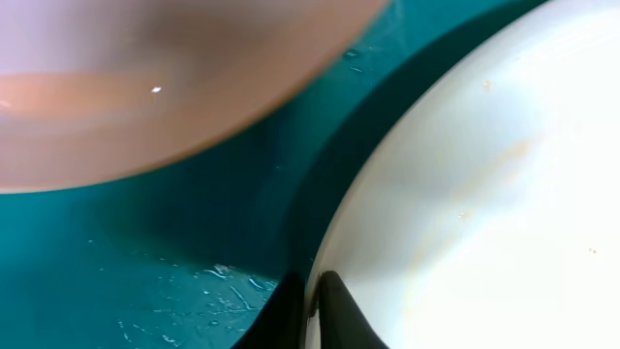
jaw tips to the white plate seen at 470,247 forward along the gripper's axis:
13 mm
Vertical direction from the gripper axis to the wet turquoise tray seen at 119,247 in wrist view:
up
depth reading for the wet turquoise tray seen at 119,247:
91 mm
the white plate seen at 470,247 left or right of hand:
right
